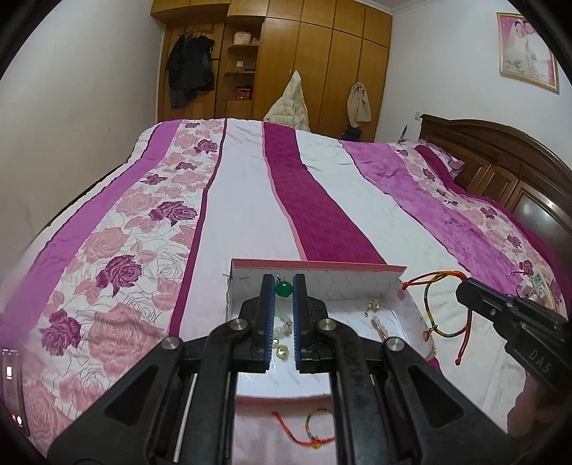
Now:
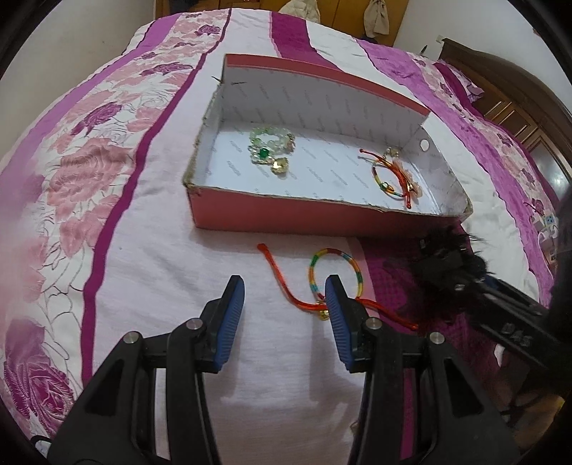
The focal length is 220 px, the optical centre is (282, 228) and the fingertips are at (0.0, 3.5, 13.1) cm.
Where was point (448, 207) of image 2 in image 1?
[417, 348]
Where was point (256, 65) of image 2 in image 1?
[258, 266]
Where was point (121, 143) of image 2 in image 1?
[153, 321]
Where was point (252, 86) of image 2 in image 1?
[255, 279]
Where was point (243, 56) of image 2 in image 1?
[247, 261]
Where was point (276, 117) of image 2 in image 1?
[276, 297]
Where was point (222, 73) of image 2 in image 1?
[231, 271]
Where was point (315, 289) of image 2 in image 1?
[310, 434]
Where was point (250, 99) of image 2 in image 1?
[255, 287]
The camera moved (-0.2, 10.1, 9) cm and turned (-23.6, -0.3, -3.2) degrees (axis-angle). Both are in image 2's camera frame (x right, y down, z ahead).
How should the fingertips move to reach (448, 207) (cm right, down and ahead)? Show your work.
Match in image 1: (417, 348)
Lens distortion: significant, but it mostly cancels in the depth
Without the rotation = (417, 348) rotated by (23.6, 0.3, 3.2) degrees = (398, 254)
Disparity in x = 398 - 448 = -50 px
Pixels from centre = 398 - 282 = 116 px
Depth = (focal length * move right - pixels from centre * move ahead) / disparity = (220 * (-0.2) - 116 * 9) / (-50) = (-44 - 1044) / (-50) = -1088 / (-50) = 21.8 cm
Right of the camera ≈ 20.8 cm
Down from the camera ≈ -2.5 cm
Offset = (right, down, depth) - fingertips = (20.8, -2.5, 21.8) - (0.0, 3.5, 13.1) = (20.8, -6.0, 8.7) cm
If I closed now, would that point be between the fingertips? no
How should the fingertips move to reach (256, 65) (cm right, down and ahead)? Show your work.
Match in image 1: (258, 266)
Lens distortion: too large to triangulate
Estimated depth ≈ 18.1 cm
Right of the camera ≈ -2.7 cm
Down from the camera ≈ -16.8 cm
Offset = (right, down, depth) - fingertips = (-2.7, -16.8, 18.1) - (0.0, 3.5, 13.1) = (-2.7, -20.3, 5.0) cm
If I closed now, would that point be between the fingertips? no
